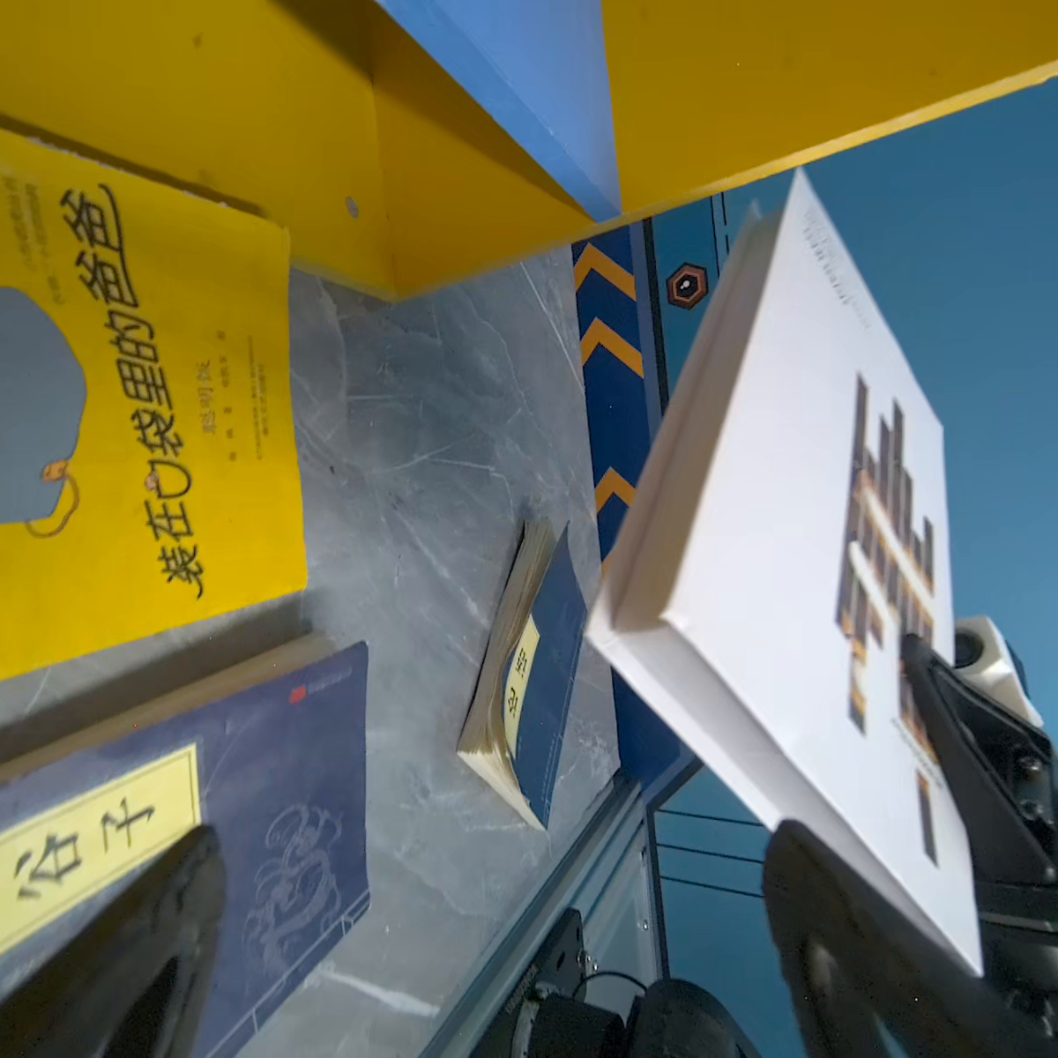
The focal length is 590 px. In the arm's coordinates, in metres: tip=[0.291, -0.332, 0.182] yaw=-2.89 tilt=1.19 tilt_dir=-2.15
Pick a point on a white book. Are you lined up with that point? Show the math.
White book: at (781, 553)
Where the gripper would land if lowered straight down: (11, 777)
Error right in the picture: about 0.102 m
Error up in the picture: about 0.056 m
Picture right, in the arm's axes = (cos(yaw), sin(yaw)) = (cos(-2.89), sin(-2.89)) = (-0.969, -0.249)
Picture up, in the arm's axes = (-sin(yaw), cos(yaw)) = (0.249, -0.969)
Move = error right * picture right + error up * picture up = 0.102 * (-0.969, -0.249) + 0.056 * (0.249, -0.969) = (-0.085, -0.080) m
New position = tip + move = (0.291, -0.332) + (-0.085, -0.080) = (0.206, -0.412) m
Length of the move = sqrt((-0.085)^2 + (-0.080)^2) = 0.117 m
Lined up (within 0.02 m)? 0.117 >= 0.02, so no
